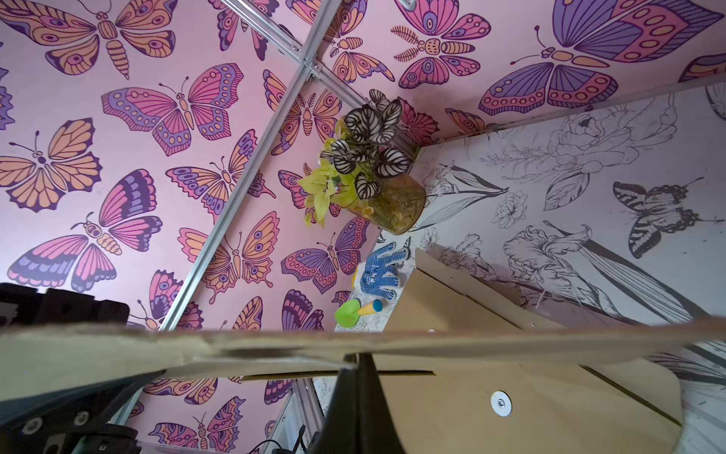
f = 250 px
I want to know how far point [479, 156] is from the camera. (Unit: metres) 0.544 m.
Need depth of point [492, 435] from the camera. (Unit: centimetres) 30.9 cm.
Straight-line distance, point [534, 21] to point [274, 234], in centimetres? 66.5 cm.
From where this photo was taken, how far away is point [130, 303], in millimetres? 606 mm.
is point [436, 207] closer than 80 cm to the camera Yes.
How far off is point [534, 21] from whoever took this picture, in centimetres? 35.2 cm.
